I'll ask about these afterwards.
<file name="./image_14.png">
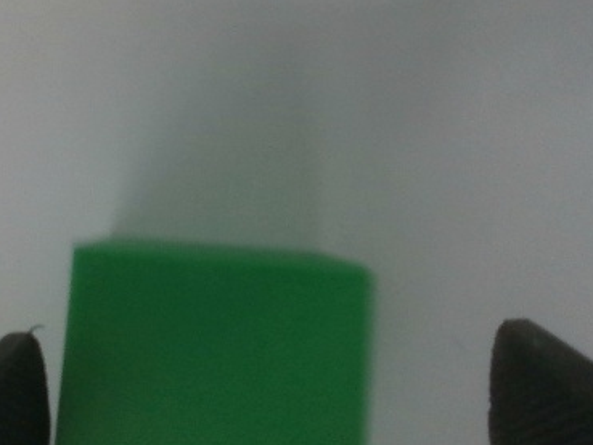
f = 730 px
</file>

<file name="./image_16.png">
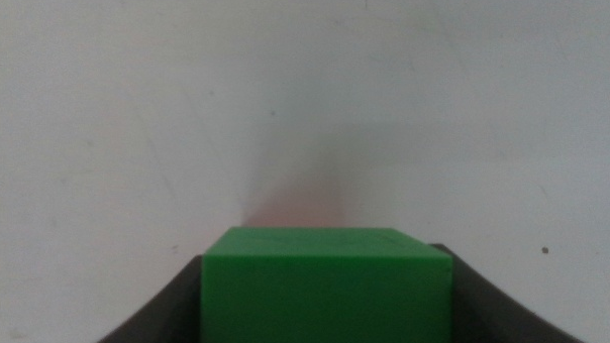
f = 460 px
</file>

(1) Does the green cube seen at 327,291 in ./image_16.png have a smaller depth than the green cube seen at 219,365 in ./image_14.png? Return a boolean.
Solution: True
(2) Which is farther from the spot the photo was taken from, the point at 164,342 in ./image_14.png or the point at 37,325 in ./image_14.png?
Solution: The point at 37,325 in ./image_14.png.
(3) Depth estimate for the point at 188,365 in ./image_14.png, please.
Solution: 13.4cm.
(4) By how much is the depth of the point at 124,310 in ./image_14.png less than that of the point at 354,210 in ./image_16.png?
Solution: 8.6cm.
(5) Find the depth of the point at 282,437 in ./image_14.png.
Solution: 13.7cm.
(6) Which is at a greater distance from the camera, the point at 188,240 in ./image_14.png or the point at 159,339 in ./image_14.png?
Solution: The point at 188,240 in ./image_14.png.
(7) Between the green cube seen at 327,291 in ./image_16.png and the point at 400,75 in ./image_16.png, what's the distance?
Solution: 14.7cm.
